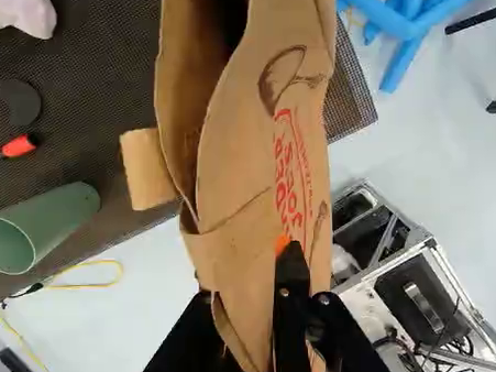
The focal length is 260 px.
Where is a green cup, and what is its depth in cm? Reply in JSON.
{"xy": [11, 245], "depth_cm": 37.9}
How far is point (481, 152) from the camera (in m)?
1.083
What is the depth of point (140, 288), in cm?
132.9
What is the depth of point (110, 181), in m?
0.481
